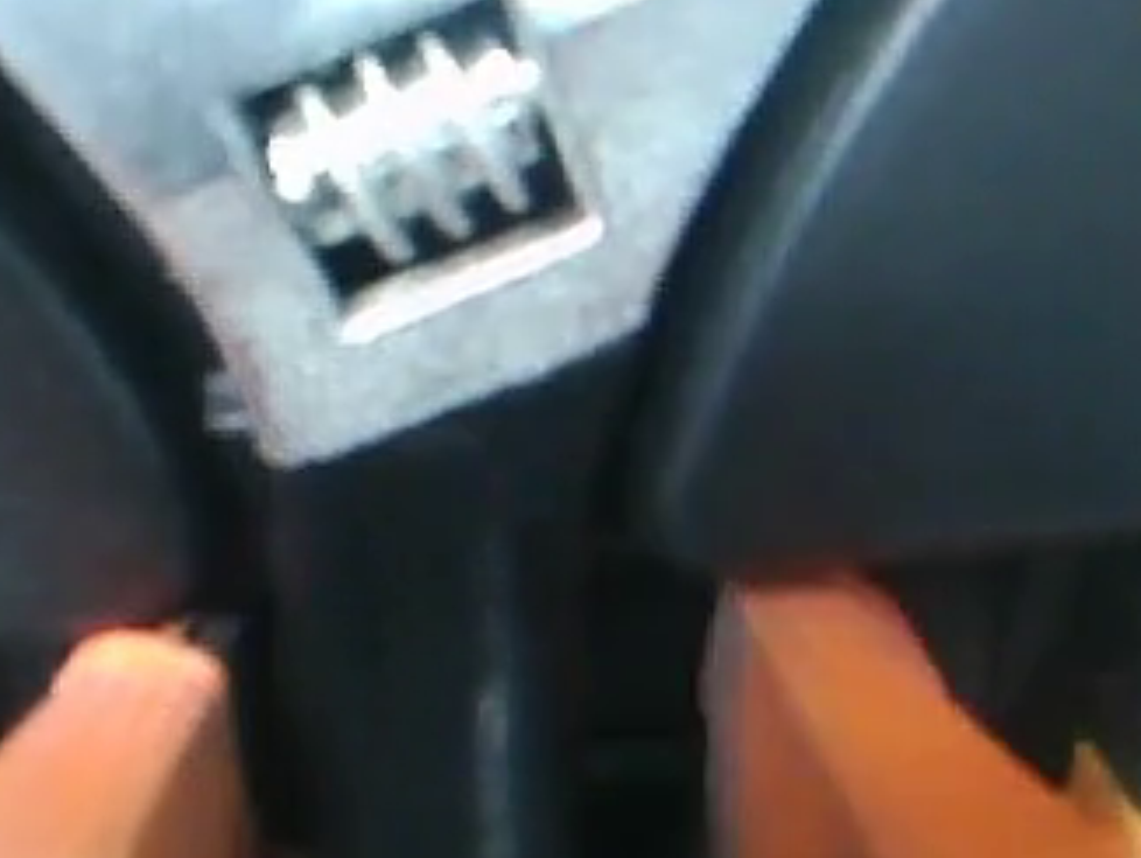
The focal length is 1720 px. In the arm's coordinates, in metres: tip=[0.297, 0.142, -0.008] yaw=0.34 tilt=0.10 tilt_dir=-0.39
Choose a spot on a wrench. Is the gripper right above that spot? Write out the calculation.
Wrench: pixel (439, 89)
Going straight down, the gripper lands at: (494, 688)
Gap right in the image ≈ -0.005 m
Gap up in the image ≈ 0.049 m
Image right, in the arm's axes = (cos(yaw), sin(yaw)) = (cos(0.34), sin(0.34)) = (0.943, 0.333)
Image up, in the arm's axes = (-sin(yaw), cos(yaw)) = (-0.333, 0.943)
Move = gap right × image right + gap up × image up = -0.005 × (0.943, 0.333) + 0.049 × (-0.333, 0.943) = (-0.021, 0.045) m
Goal = tip + move = (0.297, 0.142) + (-0.021, 0.045) = (0.276, 0.187) m
Length of the move = √((-0.021)² + 0.045²) = 0.050 m
Lined up (within 0.02 m)? 0.050 ≥ 0.02, so no
